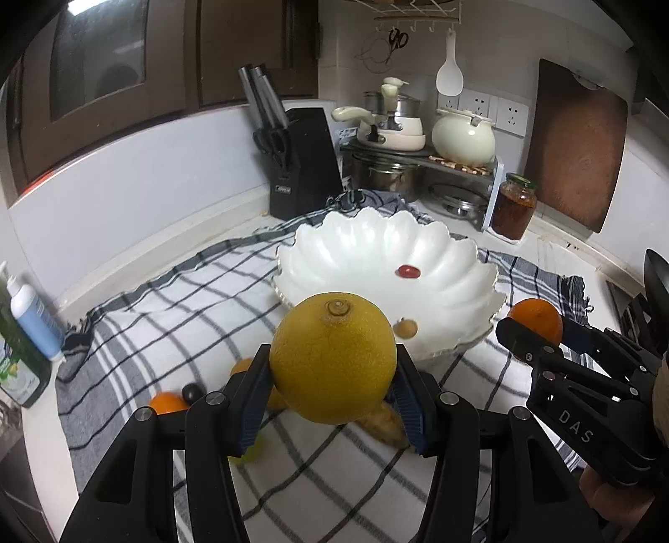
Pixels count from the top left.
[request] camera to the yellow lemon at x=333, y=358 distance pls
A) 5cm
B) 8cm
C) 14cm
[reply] B)
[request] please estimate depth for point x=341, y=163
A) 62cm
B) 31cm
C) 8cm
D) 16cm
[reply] A)
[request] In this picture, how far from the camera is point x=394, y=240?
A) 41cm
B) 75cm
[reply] A)
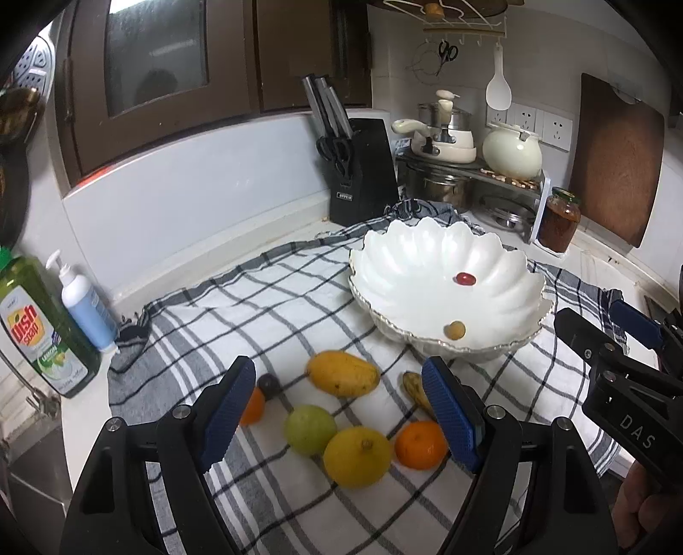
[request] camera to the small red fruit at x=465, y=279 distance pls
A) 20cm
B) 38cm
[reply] B)
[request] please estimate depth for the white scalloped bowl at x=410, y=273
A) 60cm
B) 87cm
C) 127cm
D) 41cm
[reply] D)
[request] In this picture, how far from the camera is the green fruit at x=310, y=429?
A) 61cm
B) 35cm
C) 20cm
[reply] C)
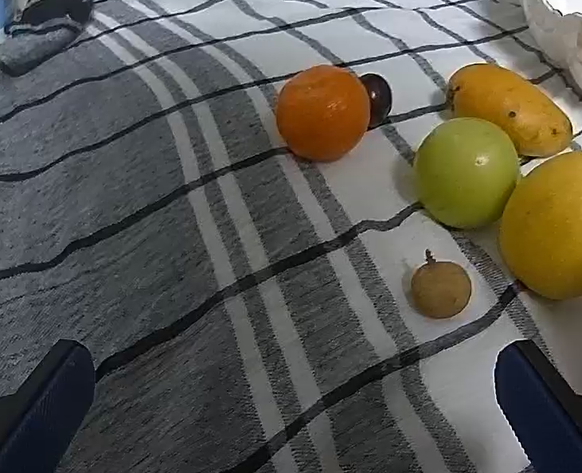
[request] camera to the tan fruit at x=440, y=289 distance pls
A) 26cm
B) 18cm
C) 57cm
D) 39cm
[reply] B)
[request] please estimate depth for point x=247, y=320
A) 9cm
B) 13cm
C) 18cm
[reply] C)
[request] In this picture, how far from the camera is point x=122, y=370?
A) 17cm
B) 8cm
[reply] A)
